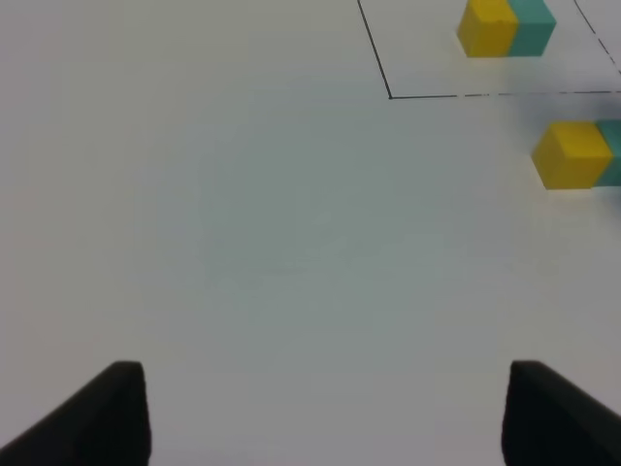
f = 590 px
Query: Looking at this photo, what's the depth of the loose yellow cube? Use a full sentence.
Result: The depth of the loose yellow cube is 0.467 meters.
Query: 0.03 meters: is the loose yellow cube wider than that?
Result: yes
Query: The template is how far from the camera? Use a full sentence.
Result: In camera coordinates, the template has a depth of 0.582 meters.
